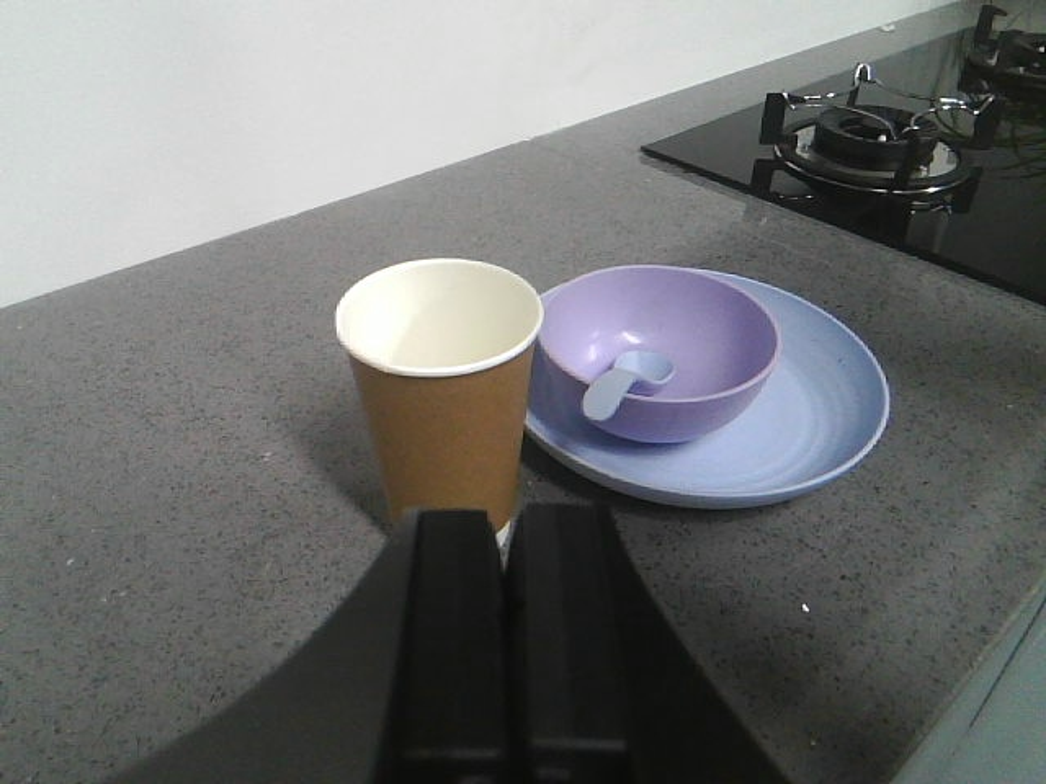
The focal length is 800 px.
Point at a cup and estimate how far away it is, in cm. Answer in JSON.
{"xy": [437, 334], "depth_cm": 38.1}
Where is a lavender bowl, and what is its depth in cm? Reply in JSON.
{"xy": [721, 338], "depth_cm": 48.8}
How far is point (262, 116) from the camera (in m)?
0.649
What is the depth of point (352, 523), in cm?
41.2
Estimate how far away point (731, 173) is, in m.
0.748
